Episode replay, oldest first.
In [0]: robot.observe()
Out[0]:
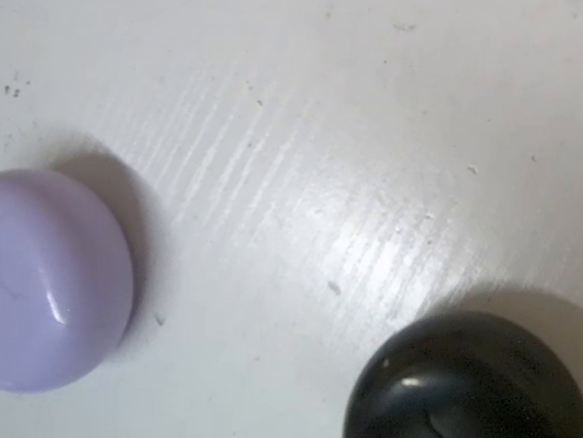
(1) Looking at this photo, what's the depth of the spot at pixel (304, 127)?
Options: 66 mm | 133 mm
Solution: 133 mm
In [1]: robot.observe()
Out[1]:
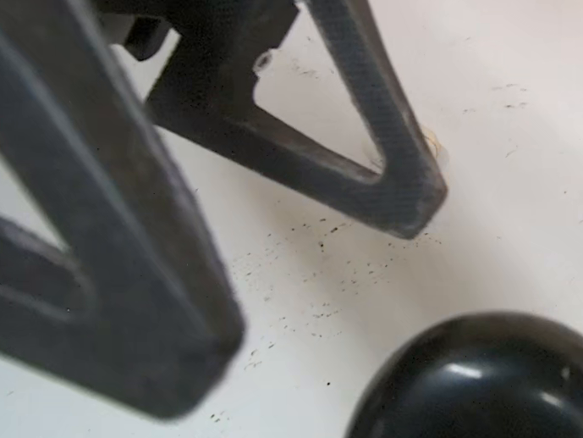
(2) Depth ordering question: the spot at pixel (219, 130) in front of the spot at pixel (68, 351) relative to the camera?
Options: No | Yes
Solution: No
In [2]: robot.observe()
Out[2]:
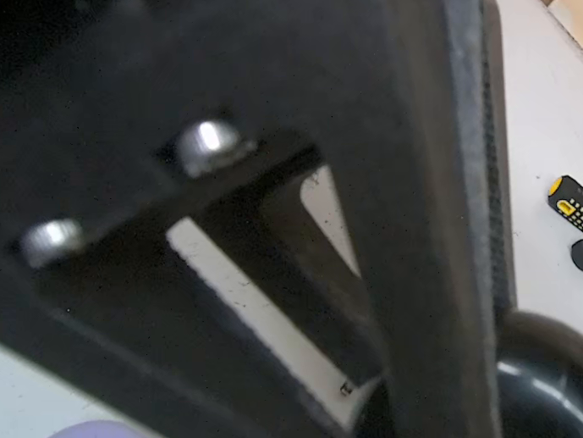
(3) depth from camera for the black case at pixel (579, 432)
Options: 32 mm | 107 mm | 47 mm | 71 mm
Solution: 71 mm
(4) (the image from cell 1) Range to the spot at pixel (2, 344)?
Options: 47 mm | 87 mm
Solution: 87 mm
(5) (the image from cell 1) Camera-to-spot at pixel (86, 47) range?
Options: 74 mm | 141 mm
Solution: 74 mm
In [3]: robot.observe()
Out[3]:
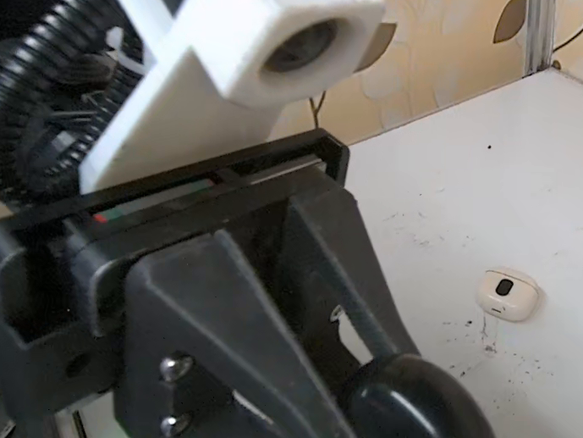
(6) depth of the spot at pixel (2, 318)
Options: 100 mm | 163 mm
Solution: 163 mm
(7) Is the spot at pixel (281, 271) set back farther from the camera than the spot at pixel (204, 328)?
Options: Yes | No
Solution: Yes
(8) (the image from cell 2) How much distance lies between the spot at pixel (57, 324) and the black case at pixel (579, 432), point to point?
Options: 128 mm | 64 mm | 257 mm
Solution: 64 mm
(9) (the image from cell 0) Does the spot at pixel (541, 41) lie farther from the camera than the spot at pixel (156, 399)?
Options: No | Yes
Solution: No
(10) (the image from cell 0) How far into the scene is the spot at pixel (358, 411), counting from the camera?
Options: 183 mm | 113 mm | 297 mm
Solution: 113 mm
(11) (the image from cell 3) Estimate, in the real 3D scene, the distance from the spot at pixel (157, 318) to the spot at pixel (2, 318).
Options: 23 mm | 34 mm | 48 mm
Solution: 34 mm
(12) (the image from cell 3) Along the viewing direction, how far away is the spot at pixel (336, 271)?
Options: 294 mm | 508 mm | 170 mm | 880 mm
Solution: 170 mm
